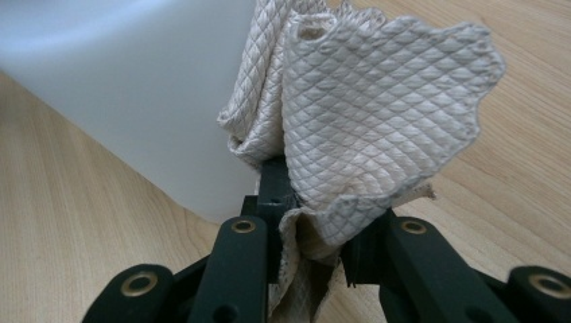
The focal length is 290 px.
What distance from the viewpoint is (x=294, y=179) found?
0.076m

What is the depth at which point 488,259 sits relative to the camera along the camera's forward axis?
0.130 m

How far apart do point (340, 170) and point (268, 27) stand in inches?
1.43

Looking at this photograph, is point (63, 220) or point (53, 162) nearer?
point (63, 220)

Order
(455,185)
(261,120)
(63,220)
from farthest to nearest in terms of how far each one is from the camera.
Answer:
1. (63,220)
2. (455,185)
3. (261,120)

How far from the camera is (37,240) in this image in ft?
0.606

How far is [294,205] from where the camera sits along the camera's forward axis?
7.8 cm

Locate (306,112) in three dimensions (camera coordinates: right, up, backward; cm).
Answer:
(0.5, 1.0, -6.3)

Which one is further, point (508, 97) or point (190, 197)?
point (508, 97)

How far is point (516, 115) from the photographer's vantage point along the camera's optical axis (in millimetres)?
161

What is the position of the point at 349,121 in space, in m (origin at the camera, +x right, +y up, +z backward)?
(0.014, 0.008, -0.062)

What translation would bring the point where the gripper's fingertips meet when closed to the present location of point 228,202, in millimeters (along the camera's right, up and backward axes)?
(-34, -12, -15)

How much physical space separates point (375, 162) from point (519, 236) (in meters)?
0.115

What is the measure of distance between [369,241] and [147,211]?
0.147 metres

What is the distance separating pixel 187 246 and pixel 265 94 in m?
0.118

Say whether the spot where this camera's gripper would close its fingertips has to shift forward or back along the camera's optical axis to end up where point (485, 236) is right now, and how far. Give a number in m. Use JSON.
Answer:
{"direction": "forward", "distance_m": 0.022}

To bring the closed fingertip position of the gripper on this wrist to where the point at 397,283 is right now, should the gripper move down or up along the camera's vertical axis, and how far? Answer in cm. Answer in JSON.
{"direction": "down", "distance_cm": 2.1}

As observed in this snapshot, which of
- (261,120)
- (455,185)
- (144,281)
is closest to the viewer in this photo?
(144,281)

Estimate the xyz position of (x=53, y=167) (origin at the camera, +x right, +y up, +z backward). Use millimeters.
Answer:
(-170, -5, -213)

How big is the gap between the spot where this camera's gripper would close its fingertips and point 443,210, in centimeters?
7.8

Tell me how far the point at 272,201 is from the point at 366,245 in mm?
27

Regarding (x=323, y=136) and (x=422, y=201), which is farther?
(x=422, y=201)

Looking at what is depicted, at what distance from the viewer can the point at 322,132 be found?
0.064 meters

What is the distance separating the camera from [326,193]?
72 mm

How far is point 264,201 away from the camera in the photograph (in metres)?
0.076

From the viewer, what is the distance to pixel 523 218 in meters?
0.135

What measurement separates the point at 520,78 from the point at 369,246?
167 mm
